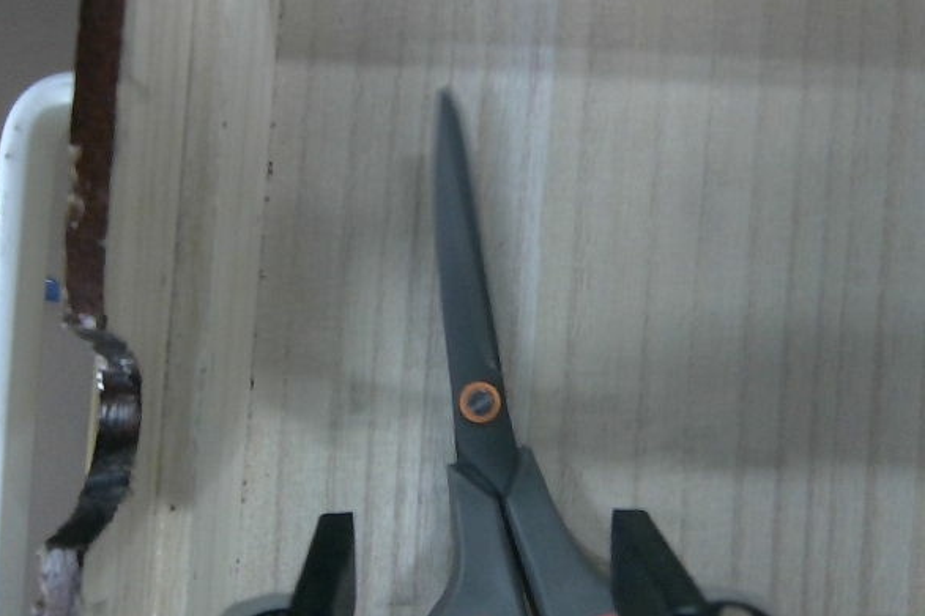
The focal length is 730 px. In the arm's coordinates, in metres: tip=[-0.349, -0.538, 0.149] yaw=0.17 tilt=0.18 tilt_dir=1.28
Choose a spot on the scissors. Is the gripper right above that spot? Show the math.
Scissors: at (523, 582)
Where the gripper would land: (462, 513)
Error right in the image ≈ 0.016 m
Error up in the image ≈ -0.019 m
Image right, in the arm's axes = (cos(yaw), sin(yaw)) = (cos(0.17), sin(0.17)) = (0.986, 0.169)
Image up, in the arm's axes = (-sin(yaw), cos(yaw)) = (-0.169, 0.986)
Move = error right * image right + error up * image up = 0.016 * (0.986, 0.169) + (-0.019) * (-0.169, 0.986) = (0.019, -0.016) m
New position = tip + move = (-0.349, -0.538) + (0.019, -0.016) = (-0.330, -0.554) m
Length of the move = sqrt(0.019^2 + (-0.016)^2) = 0.025 m
Lined up (within 0.02 m)? 0.025 >= 0.02, so no
